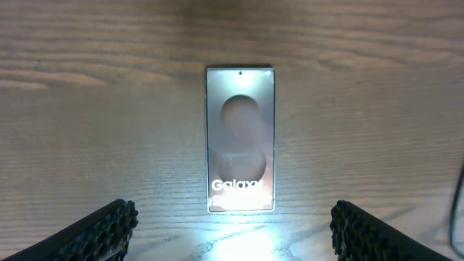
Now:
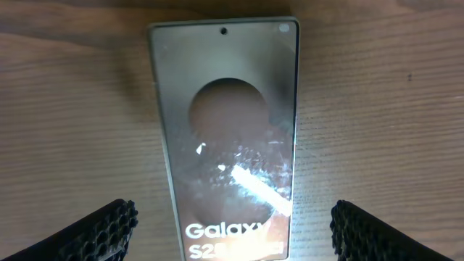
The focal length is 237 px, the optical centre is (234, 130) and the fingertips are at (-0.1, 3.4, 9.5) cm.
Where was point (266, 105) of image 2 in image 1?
[259, 109]
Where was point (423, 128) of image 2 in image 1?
[345, 128]
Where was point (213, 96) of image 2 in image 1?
[233, 104]
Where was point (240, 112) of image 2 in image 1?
[246, 113]
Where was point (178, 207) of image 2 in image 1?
[209, 167]
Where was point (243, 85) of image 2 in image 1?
[248, 98]
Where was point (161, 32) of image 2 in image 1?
[211, 72]
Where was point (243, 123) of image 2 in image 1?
[248, 119]
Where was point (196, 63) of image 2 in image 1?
[226, 87]
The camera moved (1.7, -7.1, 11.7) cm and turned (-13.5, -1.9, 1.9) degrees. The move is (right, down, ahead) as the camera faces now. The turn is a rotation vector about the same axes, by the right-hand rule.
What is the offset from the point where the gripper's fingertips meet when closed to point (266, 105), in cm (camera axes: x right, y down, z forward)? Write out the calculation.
In image 1: (259, 109)
Lens distortion: small
With the camera's turn undone = (259, 109) rotated by (13.5, 1.9, -1.9) degrees = (267, 49)
Shift in y = 49 - 105 = -56 px
Pixels from centre = 49 - 130 = -81 px
Depth = (focal length * move down - pixels from centre * move ahead) / shift = (237 * (-7.1) - (-81) * 11.7) / (-56) = (-1682.7 - (-947.7)) / (-56) = -735 / (-56) = 13.1 cm
Right of the camera = (x - centre x) * depth / focal length = (266 - 234) * 13.1 / 237 = 1.8 cm
Down from the camera = (y - centre y) * depth / focal length = (105 - 130) * 13.1 / 237 = -1.4 cm
From the fingertips = (right, down, depth) - fingertips = (1.8, -1.4, 13.1) - (-0.1, 3.4, 9.5) = (1.9, -4.8, 3.6) cm
Between the fingers? no
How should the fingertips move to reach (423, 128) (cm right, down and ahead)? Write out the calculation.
In image 1: (345, 128)
Lens distortion: small
With the camera's turn undone = (345, 128) rotated by (13.5, 1.9, -1.9) degrees = (358, 66)
Shift in x = 358 - 423 = -65 px
Pixels from centre = 358 - 234 = 124 px
Depth = (focal length * move right - pixels from centre * move ahead) / shift = (237 * 1.7 - 124 * 11.7) / (-65) = (402.9 - 1450.8) / (-65) = -1047.9 / (-65) = 16.1 cm
Right of the camera ~ 13.0 cm
Down from the camera ~ -0.1 cm
From the fingertips = (right, down, depth) - fingertips = (13.0, -0.1, 16.1) - (-0.1, 3.4, 9.5) = (13.1, -3.5, 6.6) cm
Between the fingers? no
